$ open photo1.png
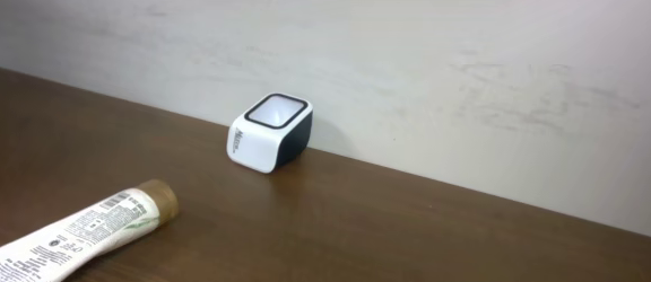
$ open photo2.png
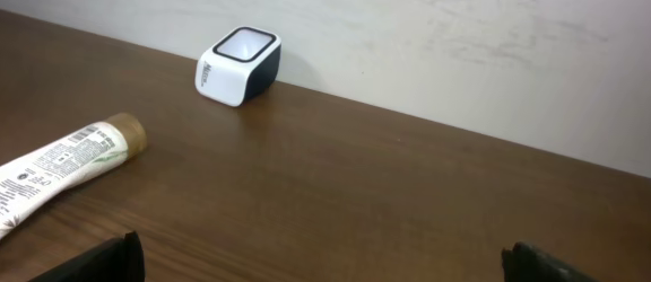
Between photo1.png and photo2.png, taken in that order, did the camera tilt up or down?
down
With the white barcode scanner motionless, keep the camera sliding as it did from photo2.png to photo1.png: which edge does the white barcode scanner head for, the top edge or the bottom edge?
the bottom edge
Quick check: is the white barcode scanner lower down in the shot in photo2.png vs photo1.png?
no
